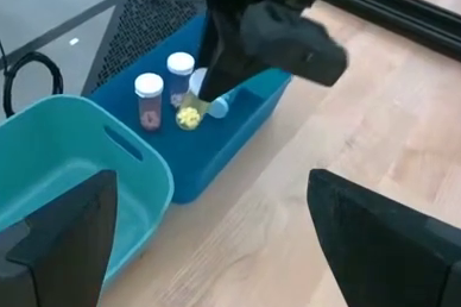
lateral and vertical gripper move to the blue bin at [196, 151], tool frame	Right 0.6 centimetres, then down 10.7 centimetres.
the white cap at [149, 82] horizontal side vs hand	Left.
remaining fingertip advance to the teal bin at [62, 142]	23.0 centimetres.
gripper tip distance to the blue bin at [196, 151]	28.2 centimetres.
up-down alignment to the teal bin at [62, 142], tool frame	Down 8.4 centimetres.
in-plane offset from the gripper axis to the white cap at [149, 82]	Left 4.0 centimetres, then down 3.4 centimetres.
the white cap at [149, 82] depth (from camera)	36.0 centimetres.
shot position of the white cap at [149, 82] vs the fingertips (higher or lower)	Higher.
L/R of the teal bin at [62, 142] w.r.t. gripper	Left.
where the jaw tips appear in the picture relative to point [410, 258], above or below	Above.
